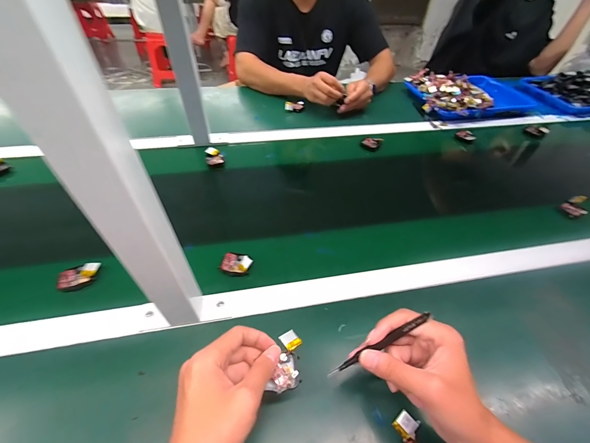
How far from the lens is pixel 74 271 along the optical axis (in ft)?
1.424

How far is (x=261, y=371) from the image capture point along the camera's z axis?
0.898 feet

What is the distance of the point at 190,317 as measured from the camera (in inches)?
14.64

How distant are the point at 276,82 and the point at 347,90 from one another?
213 mm

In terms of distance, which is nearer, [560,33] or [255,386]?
[255,386]

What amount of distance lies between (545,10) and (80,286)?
1.604 m

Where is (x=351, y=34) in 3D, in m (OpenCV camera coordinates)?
(0.198, -0.654, 0.959)

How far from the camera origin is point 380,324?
28.1 cm

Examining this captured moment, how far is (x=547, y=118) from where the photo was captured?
2.693 ft

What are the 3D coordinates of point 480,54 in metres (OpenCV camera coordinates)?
(0.756, -0.681, 1.101)

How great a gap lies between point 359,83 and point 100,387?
0.942m

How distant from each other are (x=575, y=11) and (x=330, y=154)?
0.906 meters

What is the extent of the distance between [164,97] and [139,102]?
68 millimetres

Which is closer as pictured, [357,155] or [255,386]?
[255,386]

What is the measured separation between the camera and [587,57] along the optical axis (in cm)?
98.6

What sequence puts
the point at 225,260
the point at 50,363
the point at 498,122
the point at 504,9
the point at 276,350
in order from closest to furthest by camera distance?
the point at 276,350 → the point at 225,260 → the point at 50,363 → the point at 498,122 → the point at 504,9

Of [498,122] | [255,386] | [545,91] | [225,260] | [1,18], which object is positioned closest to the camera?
[1,18]

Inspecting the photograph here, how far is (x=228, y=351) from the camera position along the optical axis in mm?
276

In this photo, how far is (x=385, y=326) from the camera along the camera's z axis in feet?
0.917

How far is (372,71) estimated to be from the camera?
885mm

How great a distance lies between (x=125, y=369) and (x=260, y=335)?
0.511 meters

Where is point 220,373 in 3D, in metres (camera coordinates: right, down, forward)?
(-0.066, 0.134, 0.256)

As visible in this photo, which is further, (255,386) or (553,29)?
(553,29)
